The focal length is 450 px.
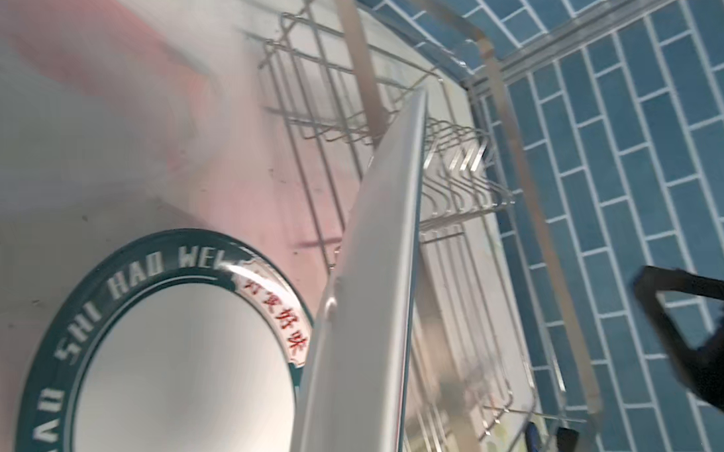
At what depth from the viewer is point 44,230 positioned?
0.652 ft

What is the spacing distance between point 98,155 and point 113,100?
0.037 meters

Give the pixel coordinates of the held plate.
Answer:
(367, 370)

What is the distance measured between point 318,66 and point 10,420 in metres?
0.372

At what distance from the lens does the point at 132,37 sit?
27.4 cm

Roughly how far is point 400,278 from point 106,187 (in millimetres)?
211

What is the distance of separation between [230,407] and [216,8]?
0.280 meters

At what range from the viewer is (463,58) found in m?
0.797

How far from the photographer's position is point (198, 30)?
0.324m

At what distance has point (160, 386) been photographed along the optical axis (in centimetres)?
21.2

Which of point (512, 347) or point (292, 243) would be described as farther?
point (512, 347)

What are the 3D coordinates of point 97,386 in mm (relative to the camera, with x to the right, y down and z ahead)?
(-122, 69, 185)

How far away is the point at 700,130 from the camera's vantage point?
68.0 cm

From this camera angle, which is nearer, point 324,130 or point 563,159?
point 324,130

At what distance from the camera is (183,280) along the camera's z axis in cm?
22.5

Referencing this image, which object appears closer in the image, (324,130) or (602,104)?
(324,130)

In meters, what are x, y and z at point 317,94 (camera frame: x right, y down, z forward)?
(-0.046, -0.114, 0.429)

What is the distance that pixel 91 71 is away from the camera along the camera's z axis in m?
0.243
